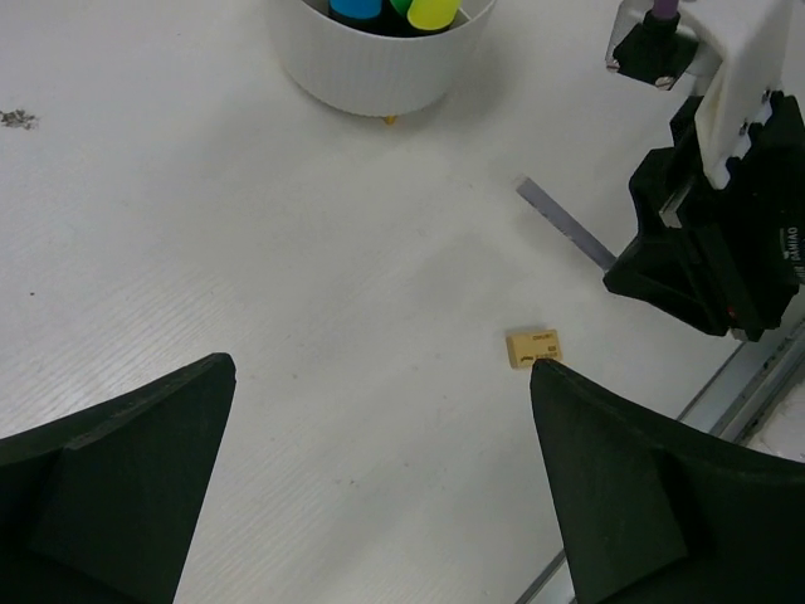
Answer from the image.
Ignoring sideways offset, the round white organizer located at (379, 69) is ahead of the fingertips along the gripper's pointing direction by 8.1 inches.
